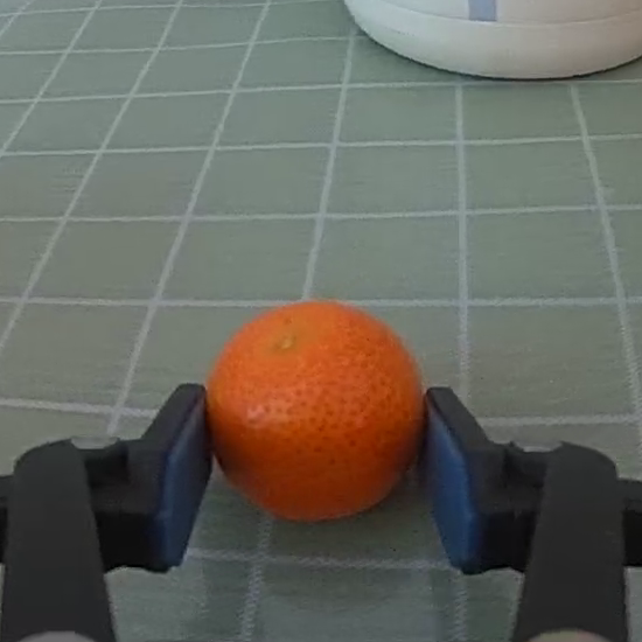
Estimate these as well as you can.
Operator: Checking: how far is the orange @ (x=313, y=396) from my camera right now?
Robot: 11.9 centimeters
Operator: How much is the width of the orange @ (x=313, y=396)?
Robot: 3.2 centimeters
